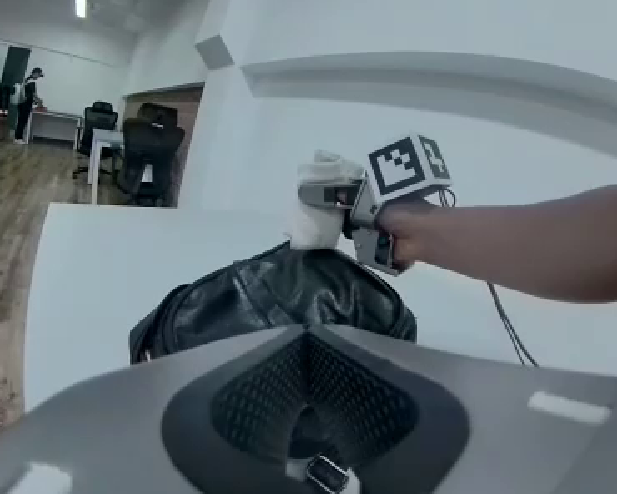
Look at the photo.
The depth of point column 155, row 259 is 47.2 centimetres.
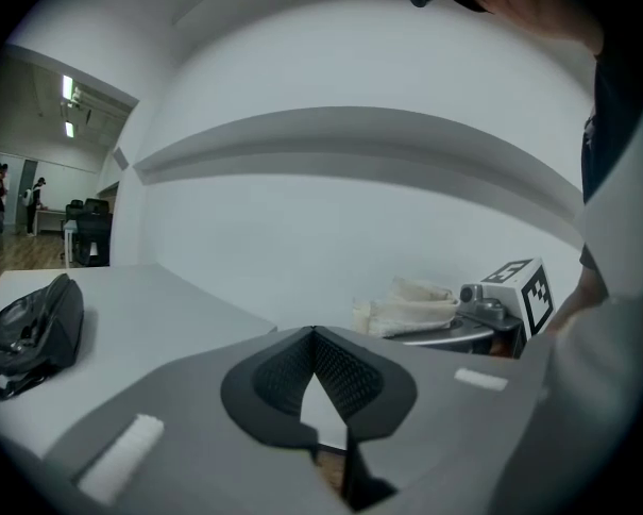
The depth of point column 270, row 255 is 58.8 centimetres.
